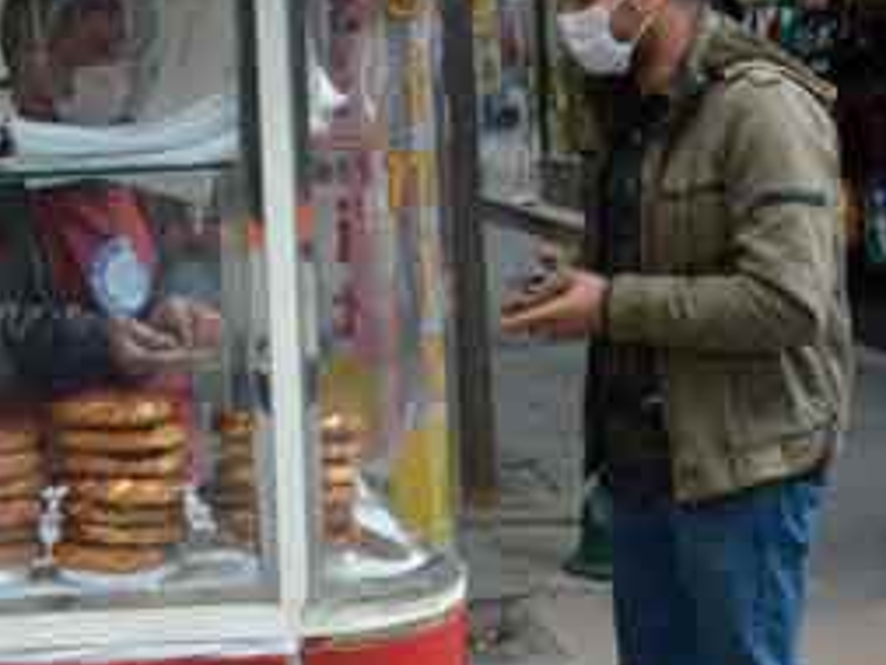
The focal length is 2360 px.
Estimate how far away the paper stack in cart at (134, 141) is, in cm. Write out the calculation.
Opposite edges: (0, 159), (239, 130)
Physical span ≈ 37.3 cm
Apparent span = √((239 - 0)² + (159 - 130)²) = 241 px
Depth = focal length × physical span / apparent span = 2360 × 37.3 / 241 = 365.3 cm
